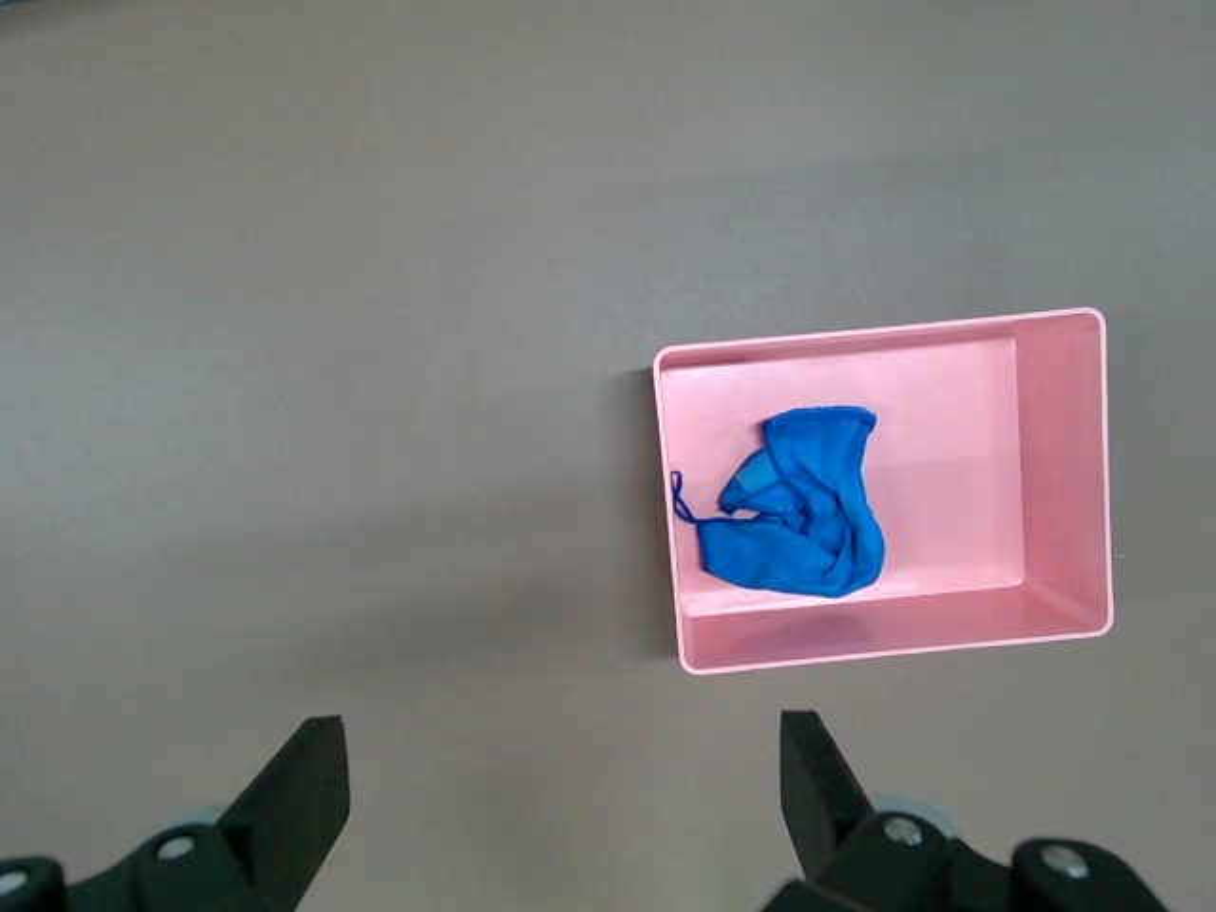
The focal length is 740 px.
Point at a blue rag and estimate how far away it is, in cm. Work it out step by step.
Position in the image: (812, 536)
Edges: (771, 418), (784, 591)
Size in pixels = √((784 - 771)² + (591 - 418)²) = 173 px
Physical size ≈ 14.5 cm
Distance from the camera = focal length × physical size / size in pixels = 740 × 14.5 / 173 = 62.0 cm
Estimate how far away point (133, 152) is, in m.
0.606
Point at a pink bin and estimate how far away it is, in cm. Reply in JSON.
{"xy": [985, 456], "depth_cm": 62.5}
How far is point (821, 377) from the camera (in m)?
0.620
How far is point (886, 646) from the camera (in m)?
0.556
